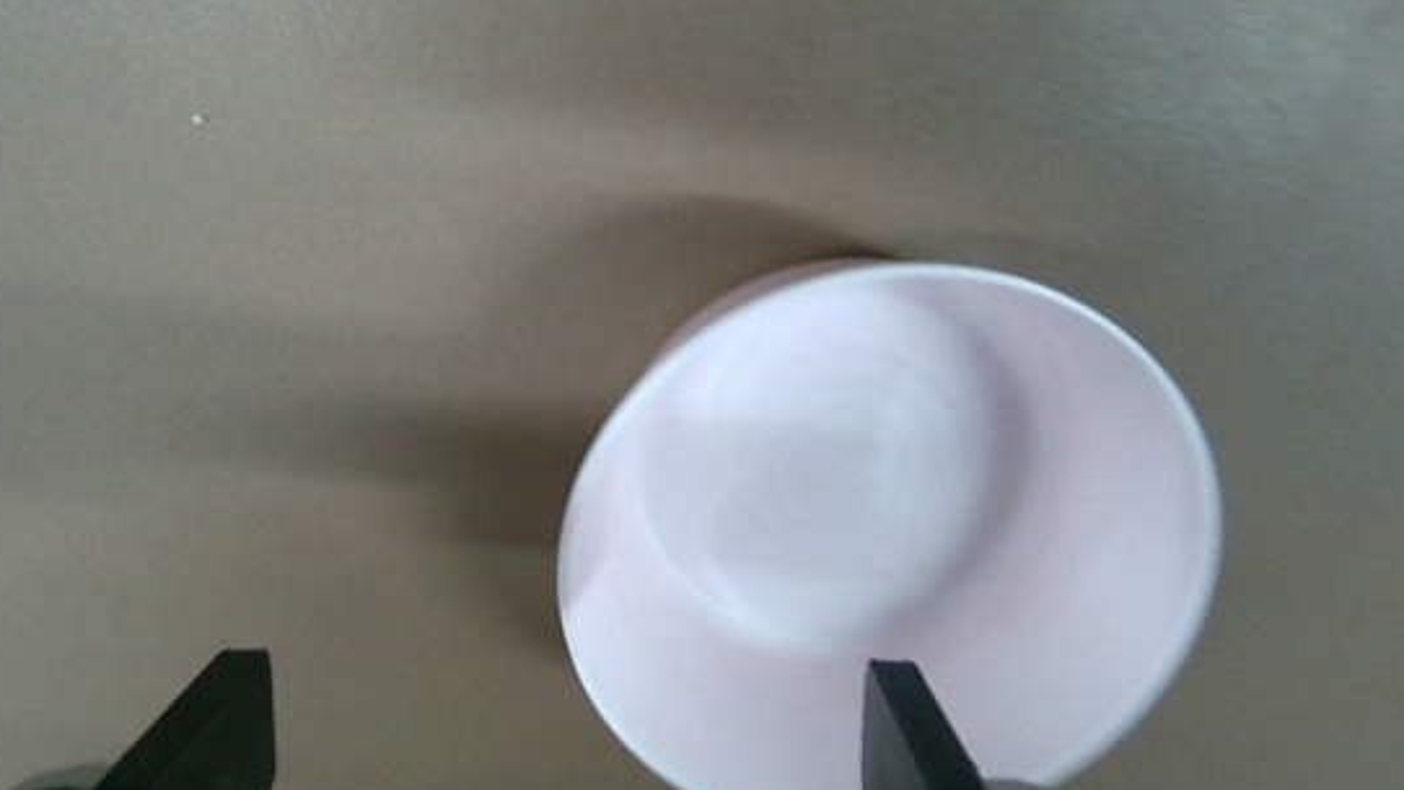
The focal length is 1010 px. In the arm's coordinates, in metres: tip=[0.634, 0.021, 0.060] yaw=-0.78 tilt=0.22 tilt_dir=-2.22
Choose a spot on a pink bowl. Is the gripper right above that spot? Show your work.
Pink bowl: at (894, 534)
Spot straight below the gripper: (573, 624)
Offset right in the image ≈ 0.071 m
Offset up in the image ≈ -0.003 m
Image right, in the arm's axes = (cos(yaw), sin(yaw)) = (cos(-0.78), sin(-0.78)) = (0.711, -0.703)
Image up, in the arm's axes = (-sin(yaw), cos(yaw)) = (0.703, 0.711)
Move = offset right × image right + offset up × image up = 0.071 × (0.711, -0.703) + (-0.003) × (0.703, 0.711) = (0.048, -0.052) m
Target = tip + move = (0.634, 0.021) + (0.048, -0.052) = (0.682, -0.031) m
Length of the move = √(0.048² + (-0.052)²) = 0.071 m
Lined up (within 0.02 m)? 0.071 ≥ 0.02, so no
